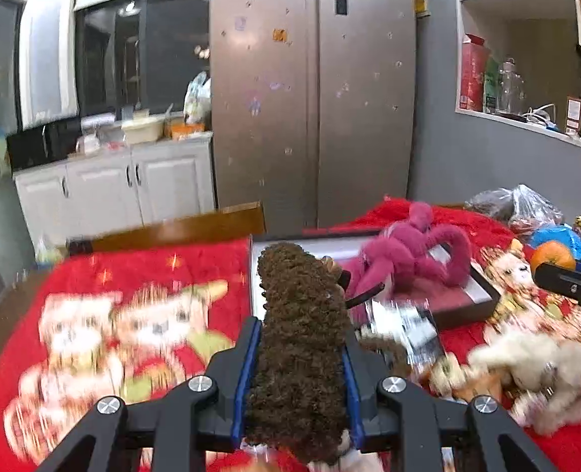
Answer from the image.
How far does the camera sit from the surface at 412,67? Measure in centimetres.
Roughly 116.7 centimetres
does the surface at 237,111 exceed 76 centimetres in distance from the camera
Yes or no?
Yes
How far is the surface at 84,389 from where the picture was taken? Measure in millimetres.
Roughly 243 millimetres
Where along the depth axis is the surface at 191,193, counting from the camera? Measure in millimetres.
Roughly 1660 millimetres
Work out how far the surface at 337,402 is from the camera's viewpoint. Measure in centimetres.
Roughly 7.7 centimetres
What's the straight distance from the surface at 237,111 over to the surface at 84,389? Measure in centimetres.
Roughly 111.4 centimetres
